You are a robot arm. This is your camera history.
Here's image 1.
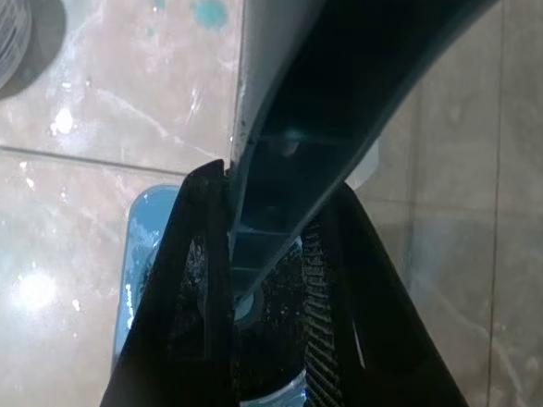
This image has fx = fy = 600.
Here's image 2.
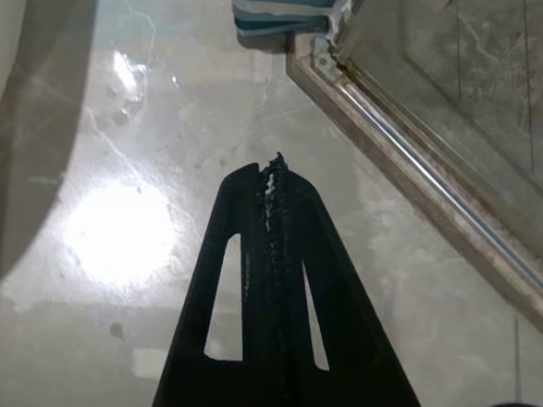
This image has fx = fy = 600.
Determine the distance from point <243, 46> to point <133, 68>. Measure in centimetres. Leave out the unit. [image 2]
12.8
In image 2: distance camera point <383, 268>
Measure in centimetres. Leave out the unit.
65.3
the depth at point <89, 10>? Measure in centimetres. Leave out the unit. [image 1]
41.6
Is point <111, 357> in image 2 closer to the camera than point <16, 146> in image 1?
No
